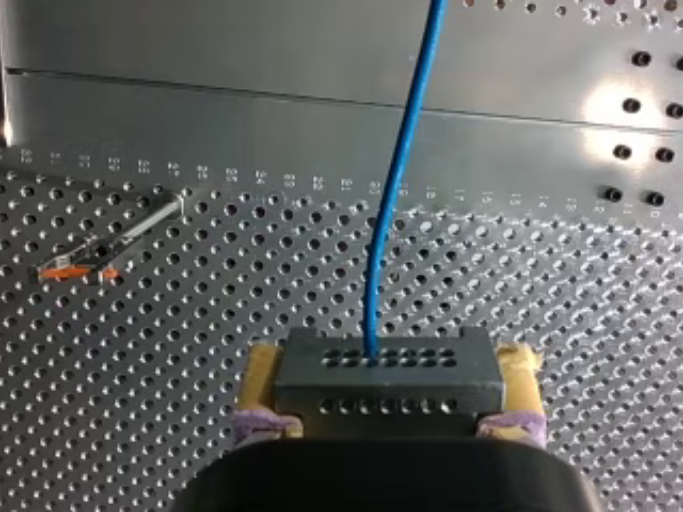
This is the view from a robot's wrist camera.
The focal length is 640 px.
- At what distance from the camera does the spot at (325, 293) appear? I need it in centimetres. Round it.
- approximately 47 centimetres
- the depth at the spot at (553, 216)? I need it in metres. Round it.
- approximately 0.45 metres
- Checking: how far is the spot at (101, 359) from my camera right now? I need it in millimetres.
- approximately 497 millimetres
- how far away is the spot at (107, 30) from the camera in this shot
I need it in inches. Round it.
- approximately 17 inches
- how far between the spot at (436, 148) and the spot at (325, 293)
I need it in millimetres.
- approximately 132 millimetres
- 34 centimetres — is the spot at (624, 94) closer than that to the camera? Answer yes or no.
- no
